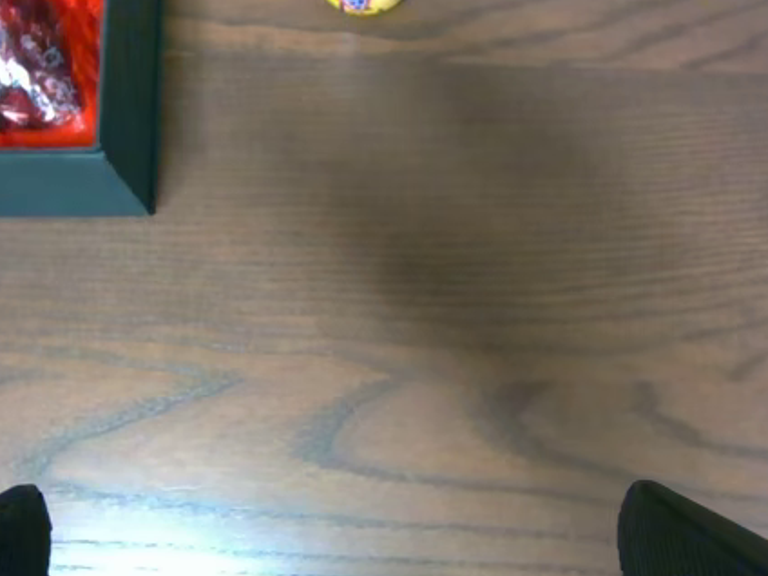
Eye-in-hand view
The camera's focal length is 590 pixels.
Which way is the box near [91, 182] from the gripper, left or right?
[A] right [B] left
B
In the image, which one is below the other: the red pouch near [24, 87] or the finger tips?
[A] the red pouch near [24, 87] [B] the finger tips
B
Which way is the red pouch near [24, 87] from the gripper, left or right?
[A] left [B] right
A
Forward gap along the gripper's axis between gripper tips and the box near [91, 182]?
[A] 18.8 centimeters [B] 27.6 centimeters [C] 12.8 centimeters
A
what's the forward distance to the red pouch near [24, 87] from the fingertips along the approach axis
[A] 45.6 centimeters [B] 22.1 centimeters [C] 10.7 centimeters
B
